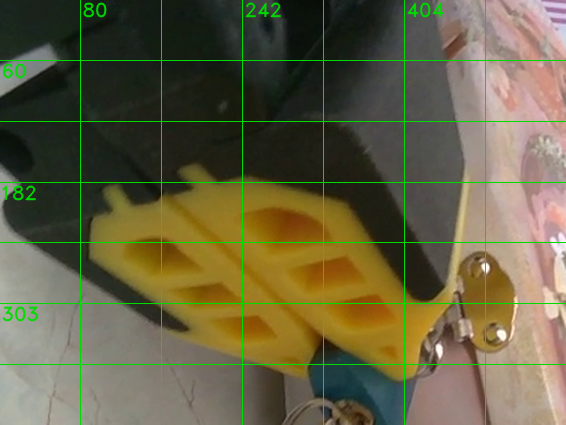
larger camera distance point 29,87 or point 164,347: Point 164,347
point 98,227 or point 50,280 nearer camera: Point 98,227
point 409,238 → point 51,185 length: 4.5cm
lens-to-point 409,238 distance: 7.0cm
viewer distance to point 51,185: 7.6cm
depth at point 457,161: 9.2cm
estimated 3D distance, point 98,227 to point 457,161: 5.4cm
